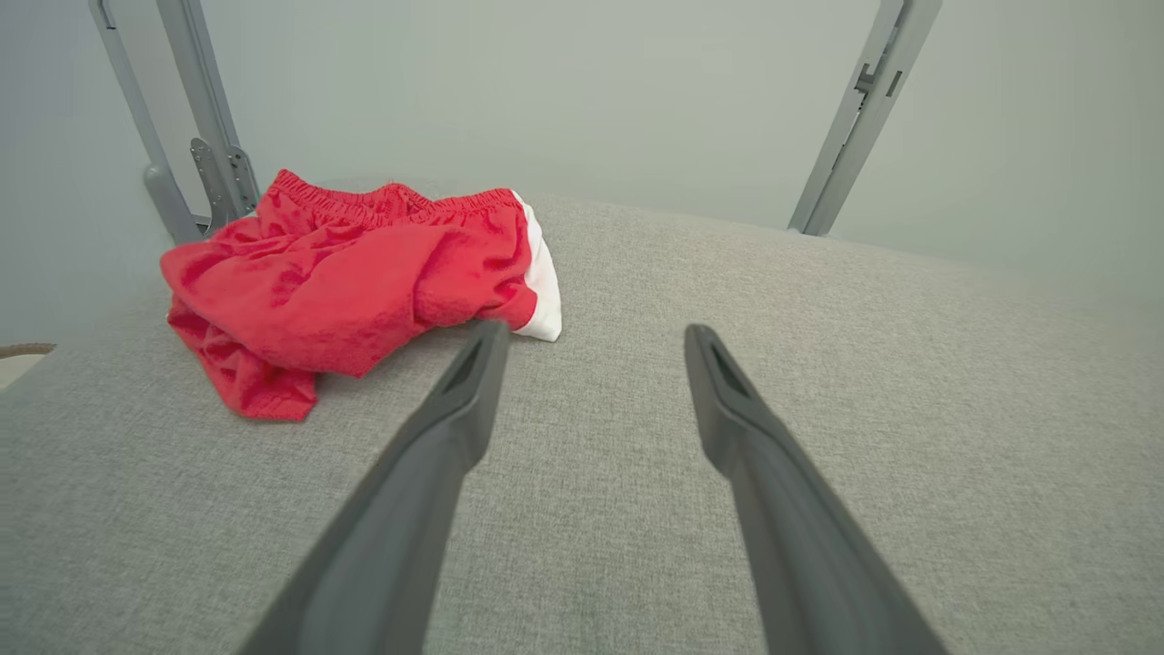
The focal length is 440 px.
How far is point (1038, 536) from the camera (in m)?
0.190
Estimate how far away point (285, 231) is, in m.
0.268
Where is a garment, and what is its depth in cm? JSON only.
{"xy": [341, 271], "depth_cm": 22.0}
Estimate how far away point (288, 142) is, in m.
0.712
